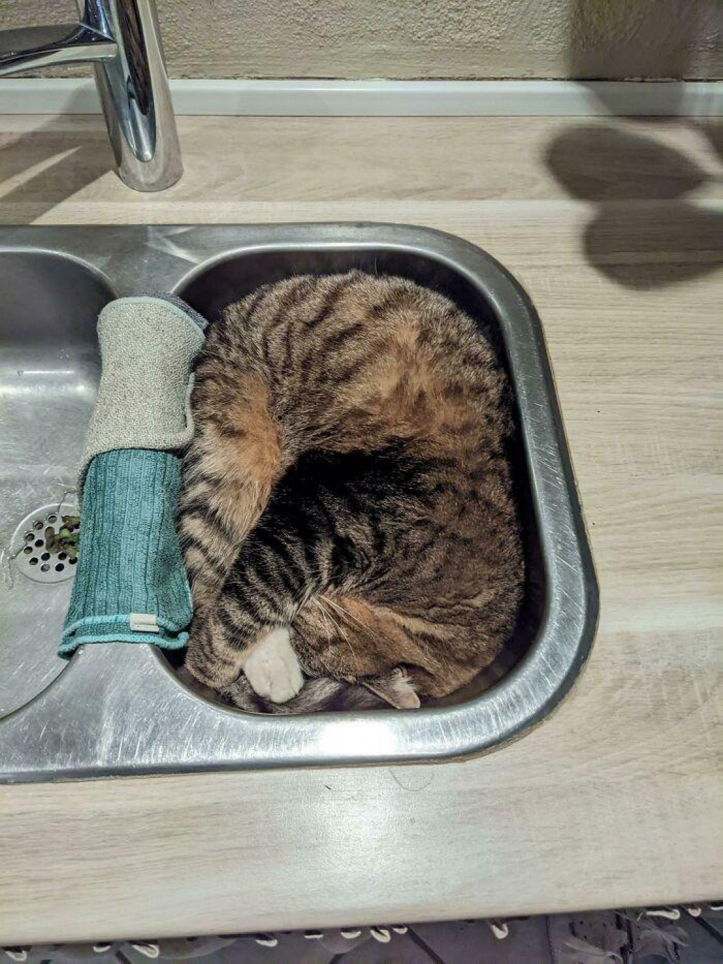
Query: Where along the depth axis is the teal dish cloth, counting from the camera? A rough figure will do. Reply in plain English.
Result: Looks like 67 cm.
Query: Before I pick it up, is the cat curled up wider than 70 cm? Return a boolean.
Result: false
Query: Estimate the drain strainer's real width, not how big it looks in the image. A rough figure will do. Reply in plain English.
Result: 6 cm wide.
